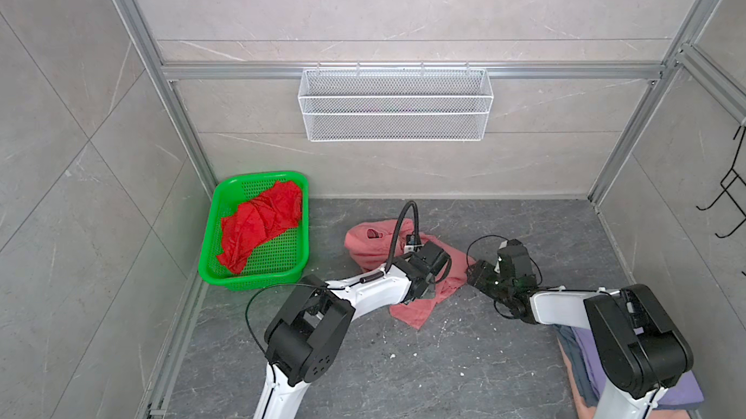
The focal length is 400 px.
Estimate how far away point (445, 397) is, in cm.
85.2
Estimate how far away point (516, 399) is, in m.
0.853
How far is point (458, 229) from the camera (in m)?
1.160
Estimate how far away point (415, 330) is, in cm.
95.4
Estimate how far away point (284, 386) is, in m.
0.568
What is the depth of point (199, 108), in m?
1.022
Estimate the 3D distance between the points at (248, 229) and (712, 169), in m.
1.093
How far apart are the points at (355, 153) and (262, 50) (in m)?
0.357
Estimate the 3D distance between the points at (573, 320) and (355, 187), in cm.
78.6
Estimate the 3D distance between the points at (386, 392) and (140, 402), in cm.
56.0
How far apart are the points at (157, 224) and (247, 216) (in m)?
0.215
